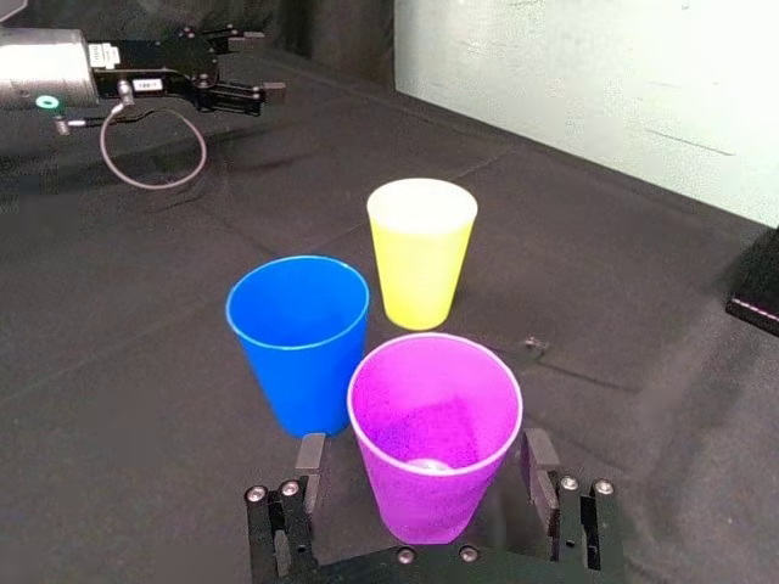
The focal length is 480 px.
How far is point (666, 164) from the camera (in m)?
0.70
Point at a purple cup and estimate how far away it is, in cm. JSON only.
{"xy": [433, 402], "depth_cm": 21.7}
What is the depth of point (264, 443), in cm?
25.2
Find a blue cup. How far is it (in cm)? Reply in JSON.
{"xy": [296, 310], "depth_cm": 25.5}
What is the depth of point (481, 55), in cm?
86.3
